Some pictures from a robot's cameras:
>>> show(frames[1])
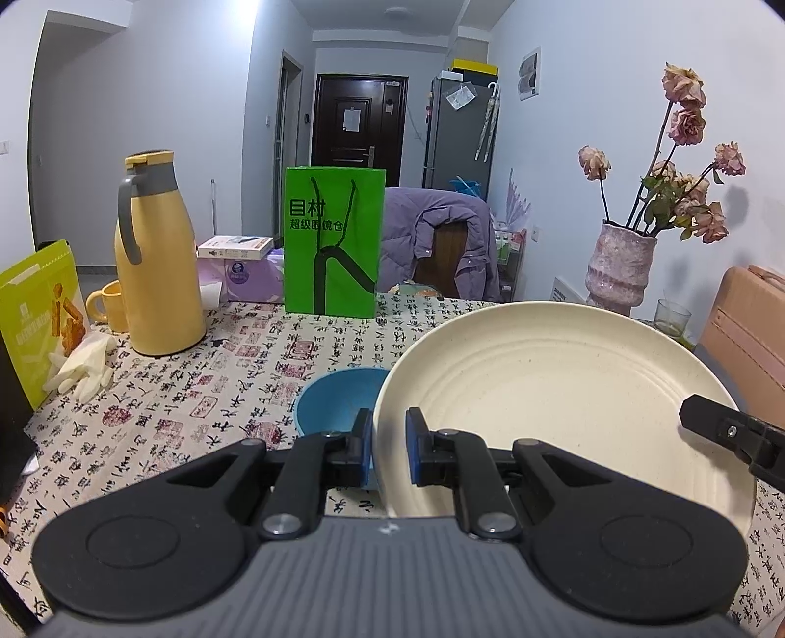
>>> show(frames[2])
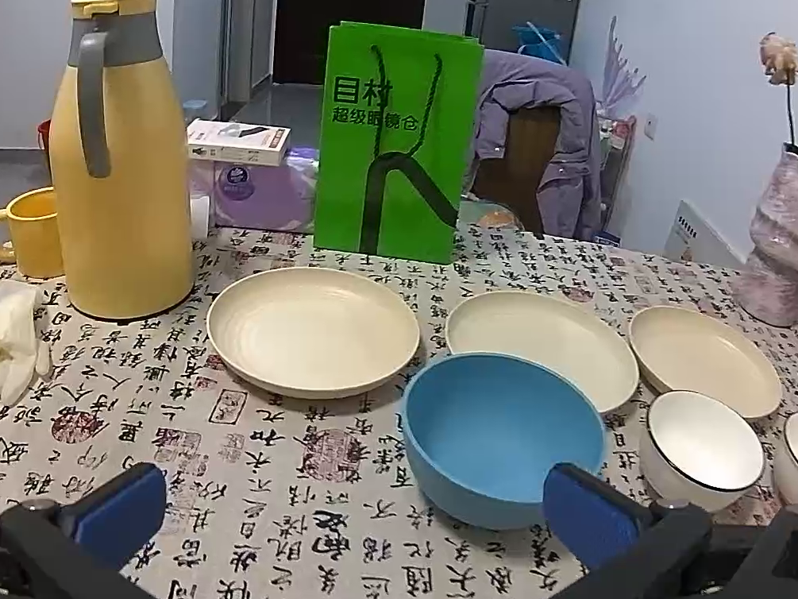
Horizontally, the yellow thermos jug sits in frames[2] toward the left.
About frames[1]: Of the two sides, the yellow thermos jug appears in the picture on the left.
